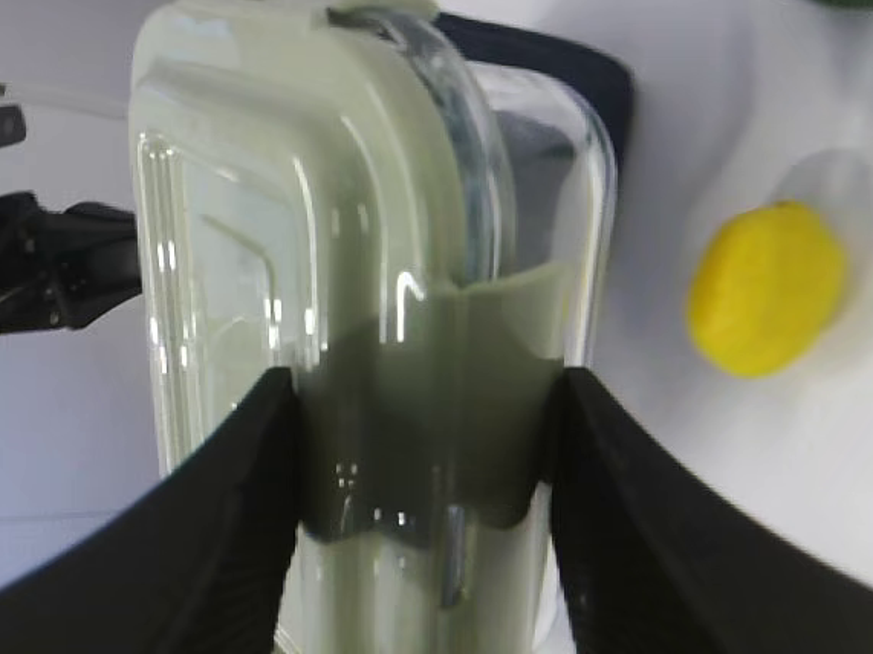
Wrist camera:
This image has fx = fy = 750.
the yellow lemon at (769, 280) estimated length: 71mm
depth of the yellow lemon at (769, 280): 273mm
